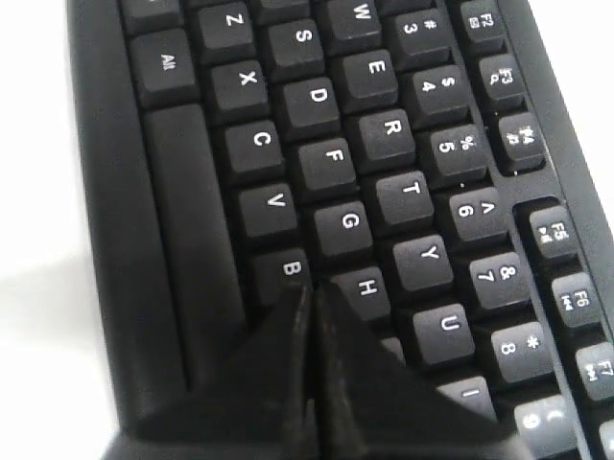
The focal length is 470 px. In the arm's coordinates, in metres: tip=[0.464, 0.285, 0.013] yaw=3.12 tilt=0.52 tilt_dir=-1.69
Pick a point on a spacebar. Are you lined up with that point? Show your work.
Spacebar: at (183, 220)
Spot straight below the gripper: (311, 342)
Gap right in the image ≈ -0.036 m
Gap up in the image ≈ 0.031 m
Image right, in the arm's axes = (cos(yaw), sin(yaw)) = (cos(3.12), sin(3.12)) = (-1.000, 0.022)
Image up, in the arm's axes = (-sin(yaw), cos(yaw)) = (-0.022, -1.000)
Move = gap right * image right + gap up * image up = -0.036 * (-1.000, 0.022) + 0.031 * (-0.022, -1.000) = (0.035, -0.032) m
Goal = tip + move = (0.464, 0.285) + (0.035, -0.032) = (0.499, 0.253) m
Distance to move = sqrt(0.035^2 + (-0.032)^2) = 0.047 m
Lined up (within 0.02 m)? 0.047 >= 0.02, so no
